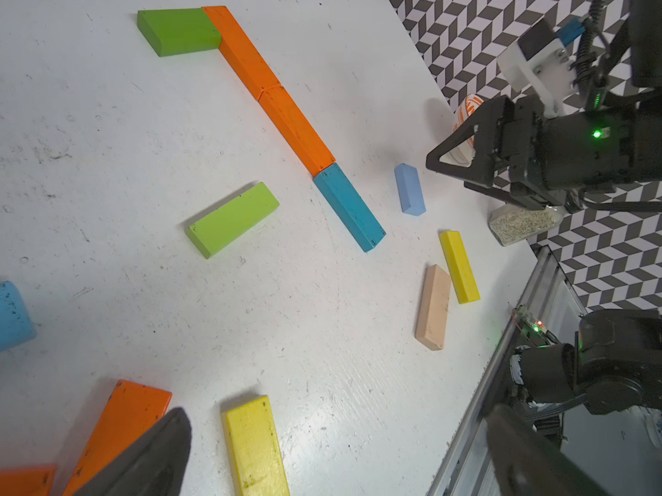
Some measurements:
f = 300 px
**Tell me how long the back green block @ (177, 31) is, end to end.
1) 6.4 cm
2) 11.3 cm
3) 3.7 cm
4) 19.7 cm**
1

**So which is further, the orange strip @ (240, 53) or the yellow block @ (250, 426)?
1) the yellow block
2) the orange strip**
2

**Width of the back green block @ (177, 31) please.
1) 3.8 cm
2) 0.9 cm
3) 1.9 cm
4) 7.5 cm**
1

